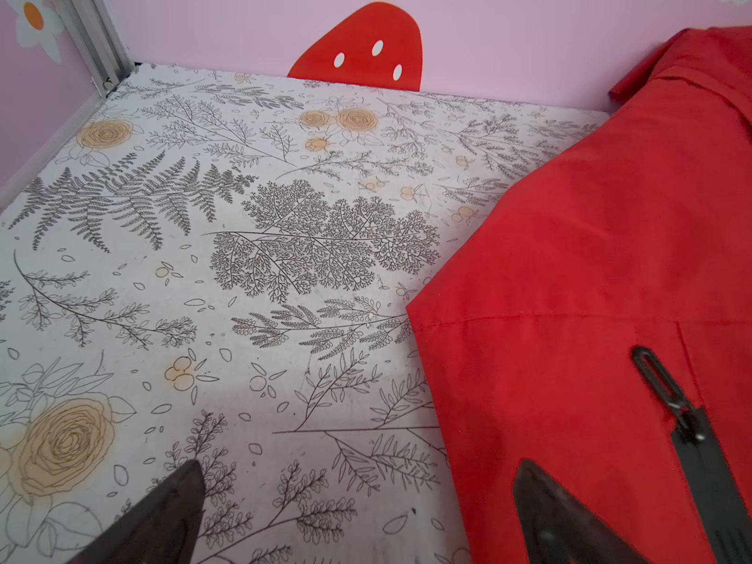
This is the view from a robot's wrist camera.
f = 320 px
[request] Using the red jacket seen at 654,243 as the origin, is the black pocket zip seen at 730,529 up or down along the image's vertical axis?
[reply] Down
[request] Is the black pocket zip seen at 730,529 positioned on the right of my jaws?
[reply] Yes
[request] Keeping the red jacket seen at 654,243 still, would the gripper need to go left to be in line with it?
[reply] No
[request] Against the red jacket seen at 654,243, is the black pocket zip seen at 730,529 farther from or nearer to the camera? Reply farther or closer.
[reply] Closer
